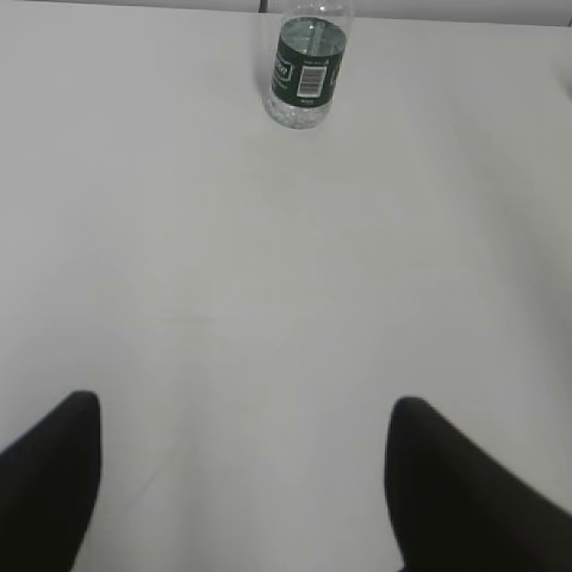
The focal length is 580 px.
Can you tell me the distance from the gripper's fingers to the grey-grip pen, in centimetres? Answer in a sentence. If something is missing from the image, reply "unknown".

unknown

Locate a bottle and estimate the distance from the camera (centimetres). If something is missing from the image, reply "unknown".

(310,66), 49.5 cm

